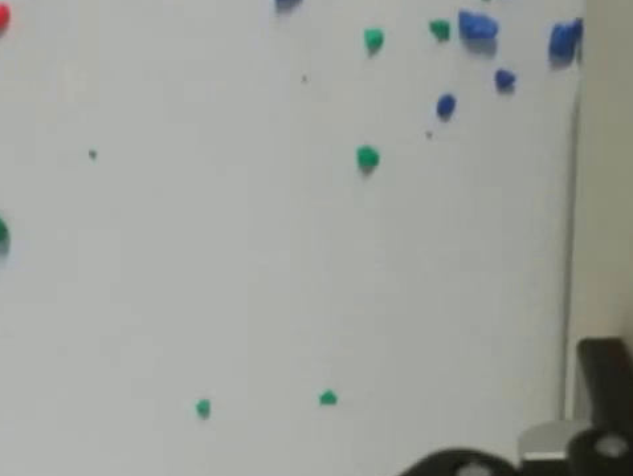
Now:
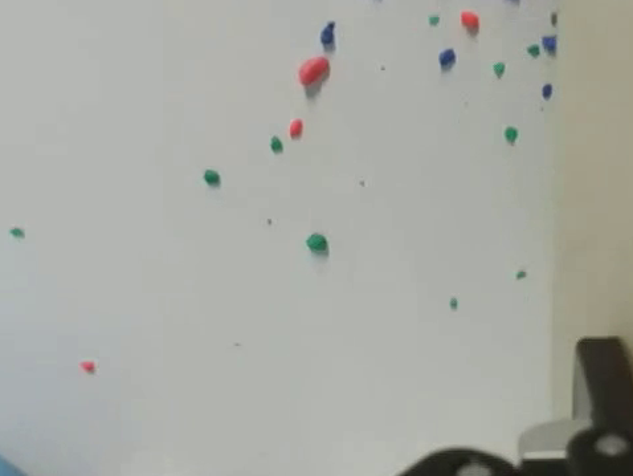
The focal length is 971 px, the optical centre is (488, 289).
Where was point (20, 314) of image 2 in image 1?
out of view
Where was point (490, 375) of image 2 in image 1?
out of view
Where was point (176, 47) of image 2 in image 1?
out of view
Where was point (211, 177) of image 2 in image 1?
out of view
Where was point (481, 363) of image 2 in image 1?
out of view
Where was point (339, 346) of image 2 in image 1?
out of view
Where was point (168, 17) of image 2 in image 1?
out of view
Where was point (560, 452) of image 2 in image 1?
on the gripper
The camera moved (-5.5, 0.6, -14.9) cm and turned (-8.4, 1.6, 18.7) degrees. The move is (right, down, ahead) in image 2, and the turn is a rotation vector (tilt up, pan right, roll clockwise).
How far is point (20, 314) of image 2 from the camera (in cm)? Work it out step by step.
In image 1: out of view, so can't triangulate
Depth ≈ 33.2 cm
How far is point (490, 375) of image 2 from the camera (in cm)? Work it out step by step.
In image 1: out of view, so can't triangulate
Depth ≈ 38.6 cm
